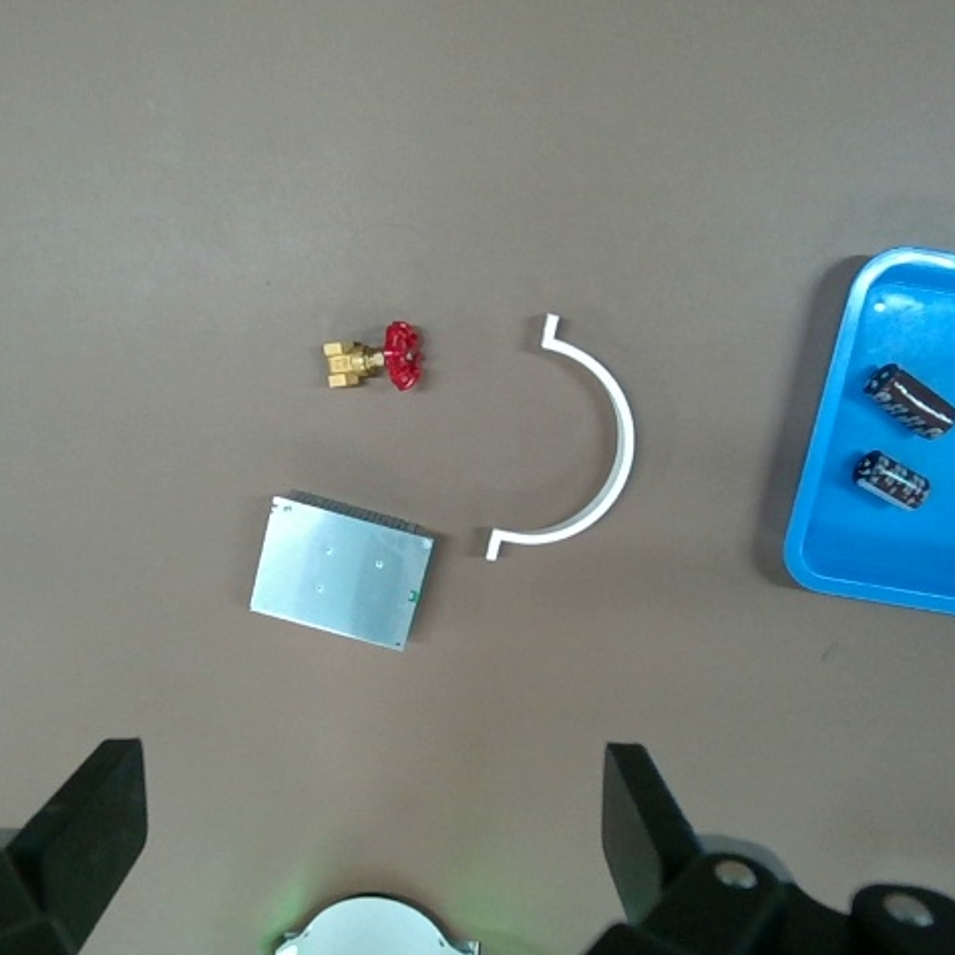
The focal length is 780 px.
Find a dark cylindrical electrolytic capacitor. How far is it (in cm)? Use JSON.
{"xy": [901, 393], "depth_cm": 57.0}
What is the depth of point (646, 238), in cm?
59.3
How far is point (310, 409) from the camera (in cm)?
63.5
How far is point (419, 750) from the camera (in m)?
0.69
